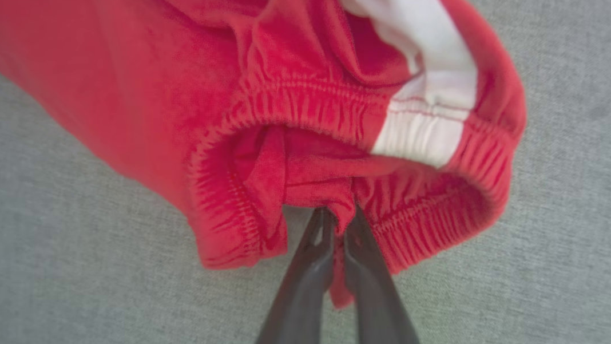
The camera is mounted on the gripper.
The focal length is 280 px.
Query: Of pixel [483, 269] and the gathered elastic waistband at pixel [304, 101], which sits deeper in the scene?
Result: pixel [483, 269]
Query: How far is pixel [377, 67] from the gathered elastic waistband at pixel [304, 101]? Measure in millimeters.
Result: 23
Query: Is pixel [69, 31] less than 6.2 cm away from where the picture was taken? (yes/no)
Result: No
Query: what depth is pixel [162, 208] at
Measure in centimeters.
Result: 12.4
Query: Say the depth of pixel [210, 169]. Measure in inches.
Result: 3.7
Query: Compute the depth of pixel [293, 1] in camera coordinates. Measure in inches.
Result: 3.2
